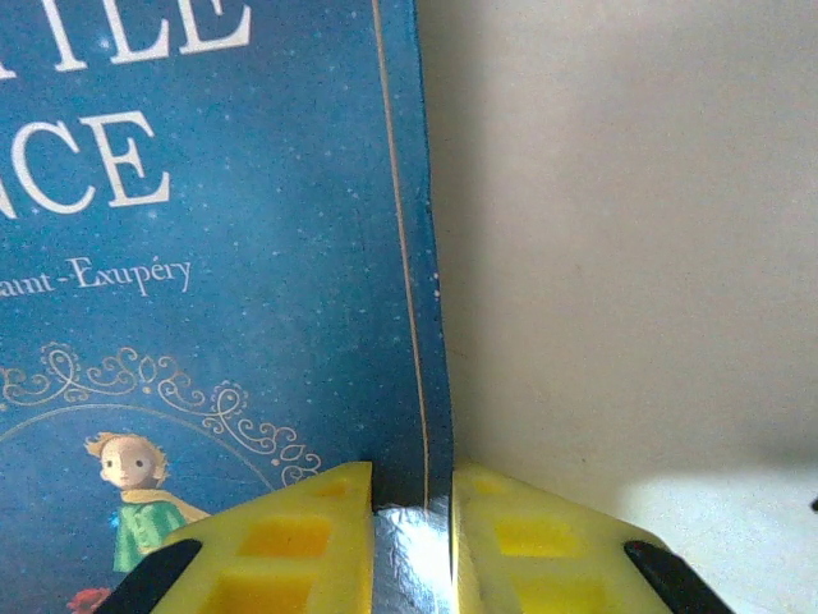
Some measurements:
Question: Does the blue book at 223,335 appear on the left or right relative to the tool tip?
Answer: Left, judging by the image.

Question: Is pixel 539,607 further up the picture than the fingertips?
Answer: No.

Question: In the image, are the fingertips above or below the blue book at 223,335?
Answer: In the image, the fingertips are below the blue book at 223,335.

